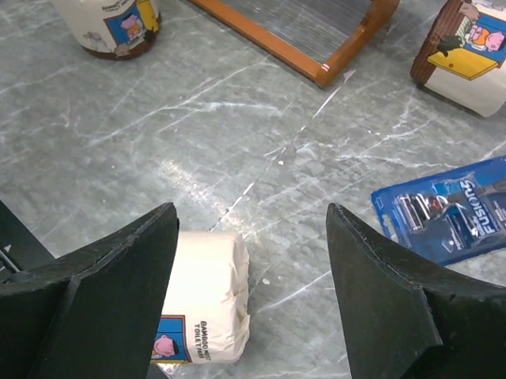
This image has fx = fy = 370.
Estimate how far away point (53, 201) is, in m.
0.442
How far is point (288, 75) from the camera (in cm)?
50.9
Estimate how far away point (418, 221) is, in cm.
41.5
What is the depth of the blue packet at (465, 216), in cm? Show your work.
Physical size ≈ 10.3 cm
Edges: (453, 169), (476, 256)
Apparent size = √((476 - 453)² + (256 - 169)²) = 90 px
Distance from the camera = focal length × physical size / apparent size = 370 × 10.3 / 90 = 42.3 cm
